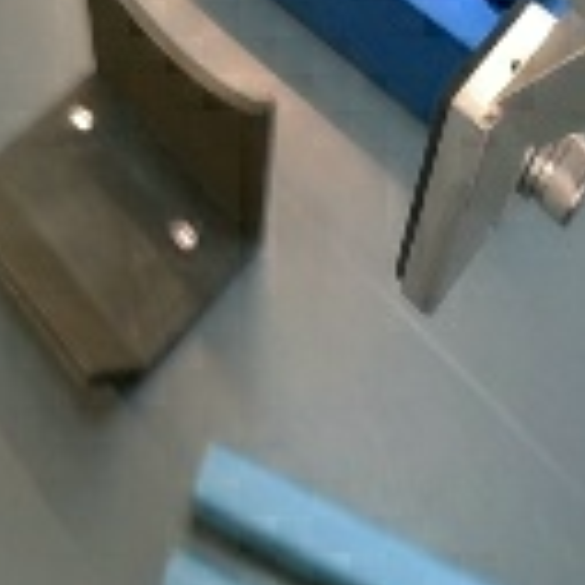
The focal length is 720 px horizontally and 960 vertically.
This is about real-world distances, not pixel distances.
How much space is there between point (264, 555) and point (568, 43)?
0.717ft

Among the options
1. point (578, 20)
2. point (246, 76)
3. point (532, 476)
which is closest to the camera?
point (578, 20)

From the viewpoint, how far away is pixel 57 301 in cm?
29.1

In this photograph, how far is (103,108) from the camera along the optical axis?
36.0 centimetres

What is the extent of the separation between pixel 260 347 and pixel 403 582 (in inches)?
3.82

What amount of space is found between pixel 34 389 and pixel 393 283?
0.167 meters

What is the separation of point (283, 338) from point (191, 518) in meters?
0.074

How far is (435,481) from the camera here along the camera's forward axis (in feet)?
1.011

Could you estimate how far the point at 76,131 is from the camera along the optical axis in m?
0.352

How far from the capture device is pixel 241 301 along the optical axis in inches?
13.10

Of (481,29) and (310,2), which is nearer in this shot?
(481,29)

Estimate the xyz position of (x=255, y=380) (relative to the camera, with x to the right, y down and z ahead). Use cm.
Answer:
(-1.7, 2.8, 31.7)

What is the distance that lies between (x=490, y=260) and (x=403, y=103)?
3.21 inches

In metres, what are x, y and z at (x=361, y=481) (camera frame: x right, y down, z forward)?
(0.028, 0.058, 0.305)

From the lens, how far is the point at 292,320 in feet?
1.087

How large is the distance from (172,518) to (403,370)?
0.112m

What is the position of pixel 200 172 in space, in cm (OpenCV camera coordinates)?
(-4.5, -4.3, 34.3)

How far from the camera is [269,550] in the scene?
0.903ft

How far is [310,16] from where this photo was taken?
40.1 centimetres

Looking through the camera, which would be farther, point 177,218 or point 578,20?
point 177,218

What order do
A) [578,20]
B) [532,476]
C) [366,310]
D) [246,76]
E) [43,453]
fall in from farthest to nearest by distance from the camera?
[246,76]
[366,310]
[532,476]
[43,453]
[578,20]

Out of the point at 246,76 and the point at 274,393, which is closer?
the point at 274,393

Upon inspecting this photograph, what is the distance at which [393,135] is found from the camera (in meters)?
0.382
